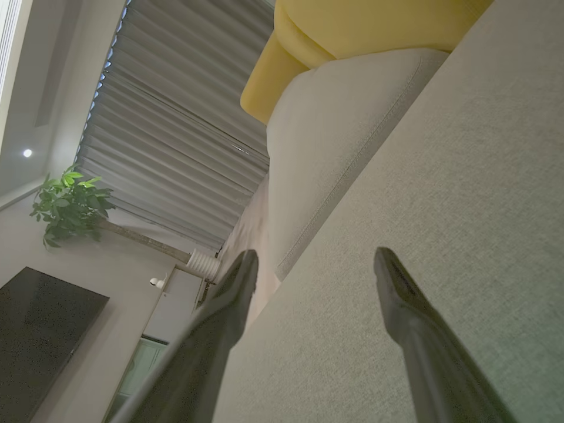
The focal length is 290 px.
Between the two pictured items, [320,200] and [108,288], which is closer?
[320,200]

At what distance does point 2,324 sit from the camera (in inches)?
83.41

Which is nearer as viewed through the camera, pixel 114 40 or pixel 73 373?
pixel 73 373

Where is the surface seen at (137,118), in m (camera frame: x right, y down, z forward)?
(-1.640, -1.054, 3.557)

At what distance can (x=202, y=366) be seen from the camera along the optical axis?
66mm

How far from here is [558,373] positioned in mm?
100

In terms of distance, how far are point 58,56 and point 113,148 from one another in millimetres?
1010

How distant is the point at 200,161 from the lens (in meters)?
3.766

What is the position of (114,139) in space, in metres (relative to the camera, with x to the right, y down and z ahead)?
(-1.947, -0.835, 3.654)

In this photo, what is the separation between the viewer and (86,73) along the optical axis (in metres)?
3.321

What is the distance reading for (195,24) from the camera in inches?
125.24

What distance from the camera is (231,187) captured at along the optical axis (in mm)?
3902

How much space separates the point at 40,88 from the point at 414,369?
12.995 ft

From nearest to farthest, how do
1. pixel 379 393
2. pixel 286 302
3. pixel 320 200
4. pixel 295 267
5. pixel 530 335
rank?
pixel 530 335 < pixel 379 393 < pixel 286 302 < pixel 295 267 < pixel 320 200

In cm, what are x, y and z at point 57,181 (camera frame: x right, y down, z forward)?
(-225.4, -29.8, 313.1)

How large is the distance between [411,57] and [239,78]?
10.425 feet

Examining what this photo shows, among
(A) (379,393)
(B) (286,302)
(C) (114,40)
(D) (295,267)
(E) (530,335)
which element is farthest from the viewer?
(C) (114,40)

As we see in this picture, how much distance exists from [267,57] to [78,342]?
2.710 m

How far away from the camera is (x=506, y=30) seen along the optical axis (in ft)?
0.814

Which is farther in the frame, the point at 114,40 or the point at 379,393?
the point at 114,40

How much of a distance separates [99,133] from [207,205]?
144.6 cm

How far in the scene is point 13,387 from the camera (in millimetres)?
1836

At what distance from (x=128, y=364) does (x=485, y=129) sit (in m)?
2.498
